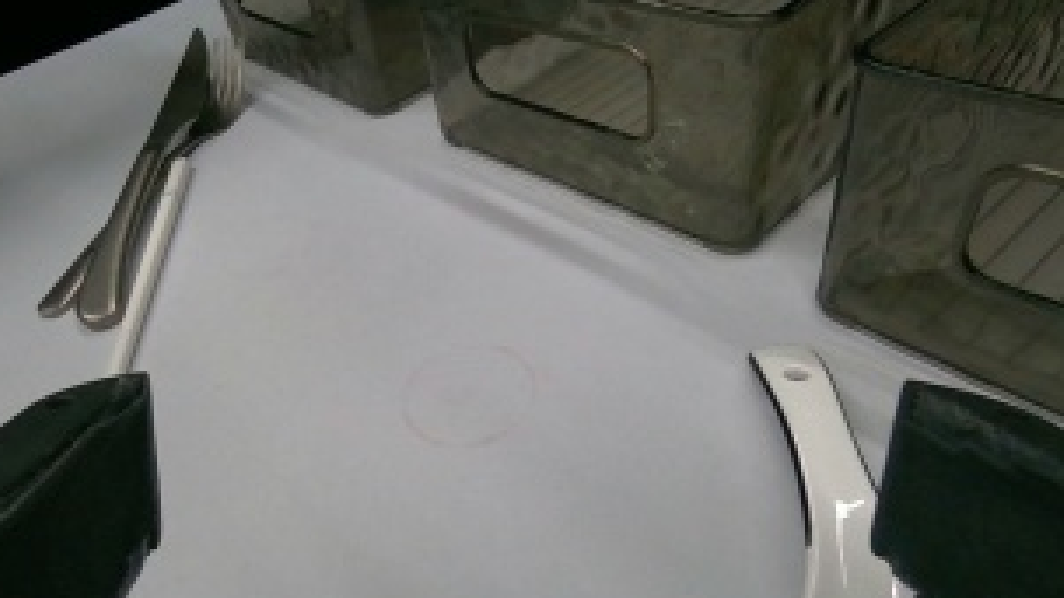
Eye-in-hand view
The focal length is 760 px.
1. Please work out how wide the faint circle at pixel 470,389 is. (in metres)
0.039 metres
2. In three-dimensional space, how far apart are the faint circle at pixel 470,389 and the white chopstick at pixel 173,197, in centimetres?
19.3 centimetres
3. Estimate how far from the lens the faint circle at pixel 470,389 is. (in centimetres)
22.6 centimetres
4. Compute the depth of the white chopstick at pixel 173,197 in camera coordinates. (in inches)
13.6 inches
